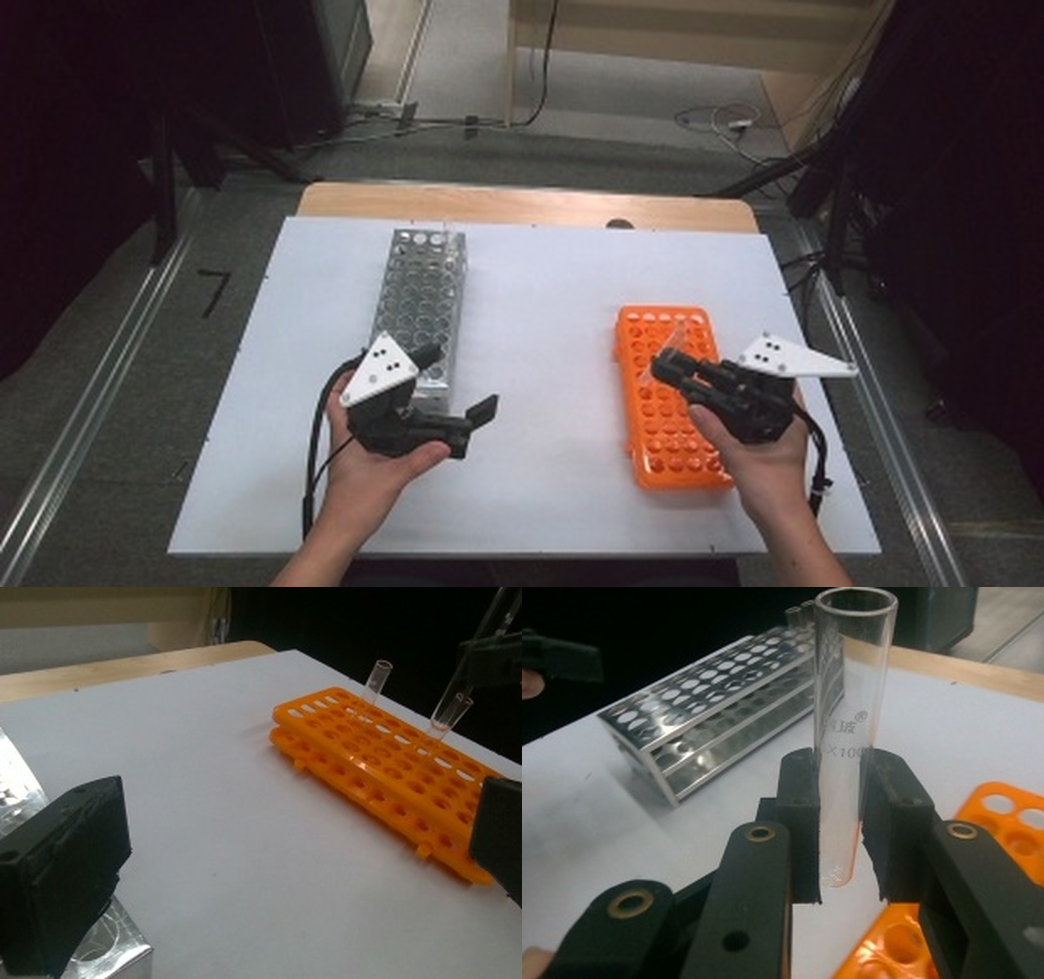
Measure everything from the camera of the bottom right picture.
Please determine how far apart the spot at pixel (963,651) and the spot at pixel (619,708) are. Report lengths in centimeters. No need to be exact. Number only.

203

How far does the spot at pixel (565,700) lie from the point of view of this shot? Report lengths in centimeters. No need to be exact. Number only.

70

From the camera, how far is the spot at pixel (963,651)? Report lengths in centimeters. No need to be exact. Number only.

189

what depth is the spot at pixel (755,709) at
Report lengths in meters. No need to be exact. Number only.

0.37

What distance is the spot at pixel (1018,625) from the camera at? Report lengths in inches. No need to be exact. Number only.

78

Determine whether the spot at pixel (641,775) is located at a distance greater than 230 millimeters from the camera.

yep

